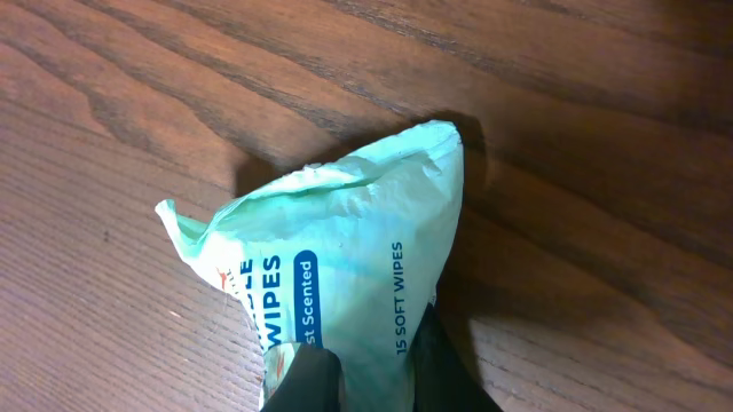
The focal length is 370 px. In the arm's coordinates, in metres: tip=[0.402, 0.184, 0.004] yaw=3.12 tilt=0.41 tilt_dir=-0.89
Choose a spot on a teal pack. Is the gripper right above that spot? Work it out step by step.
Teal pack: pixel (324, 247)
Going straight down, the gripper lands at: (362, 340)
Offset right in the picture: about -0.005 m
Offset up in the picture: about 0.026 m
Picture right, in the arm's axes = (cos(yaw), sin(yaw)) = (cos(3.12), sin(3.12)) = (-1.000, 0.022)
Picture up, in the arm's axes = (-sin(yaw), cos(yaw)) = (-0.022, -1.000)
Move = offset right * picture right + offset up * picture up = -0.005 * (-1.000, 0.022) + 0.026 * (-0.022, -1.000) = (0.004, -0.026) m
Target = tip + move = (0.402, 0.184) + (0.004, -0.026) = (0.406, 0.158) m
Distance to move = sqrt(0.004^2 + (-0.026)^2) = 0.026 m
Lined up (within 0.02 m)? 0.026 >= 0.02, so no
